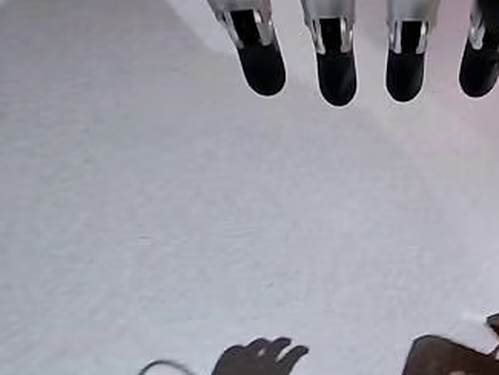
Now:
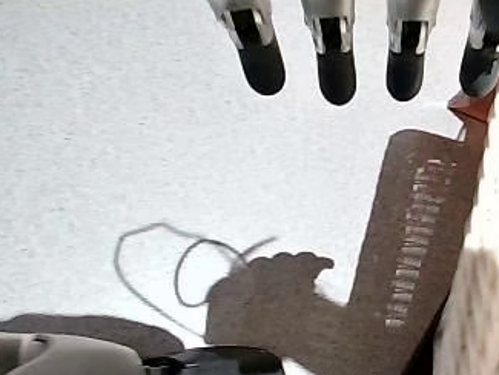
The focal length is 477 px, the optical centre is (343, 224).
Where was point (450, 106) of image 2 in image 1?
[490, 322]
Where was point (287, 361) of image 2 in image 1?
out of view
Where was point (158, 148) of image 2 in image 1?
[182, 325]
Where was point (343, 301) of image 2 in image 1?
out of view
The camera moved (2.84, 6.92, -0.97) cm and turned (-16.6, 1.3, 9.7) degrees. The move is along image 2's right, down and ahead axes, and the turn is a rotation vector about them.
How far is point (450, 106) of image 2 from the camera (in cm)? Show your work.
Same point in image 1: (490, 322)
Lens distortion: small
Without the rotation = (490, 322) rotated by (16.6, -1.3, -9.7) degrees = (479, 158)
Shift in y = 158 - 106 = 52 px
Pixels from centre = 158 - 224 = -66 px
Depth = (focal length * move down - pixels from centre * move ahead) / shift = (477 * 6.92 - (-66) * (-0.97)) / 52 = (3300.84 - 64.02) / 52 = 3236.82 / 52 = 62.2 cm
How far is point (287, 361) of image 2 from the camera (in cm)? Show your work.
Same point in image 1: out of view, so can't triangulate
Estimated depth ~ 49.7 cm
